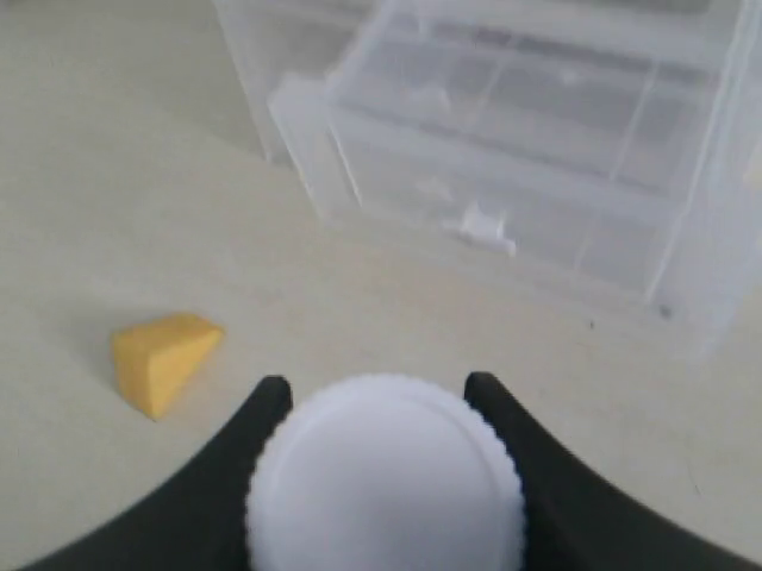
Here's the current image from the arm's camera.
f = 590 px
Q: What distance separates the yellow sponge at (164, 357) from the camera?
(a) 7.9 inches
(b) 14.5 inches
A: (b) 14.5 inches
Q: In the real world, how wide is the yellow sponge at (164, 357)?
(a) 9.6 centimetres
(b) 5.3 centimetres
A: (b) 5.3 centimetres
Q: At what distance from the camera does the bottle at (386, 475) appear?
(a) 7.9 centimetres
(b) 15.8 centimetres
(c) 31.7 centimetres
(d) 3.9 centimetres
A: (a) 7.9 centimetres
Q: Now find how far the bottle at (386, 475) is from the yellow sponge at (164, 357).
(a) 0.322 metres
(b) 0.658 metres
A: (a) 0.322 metres
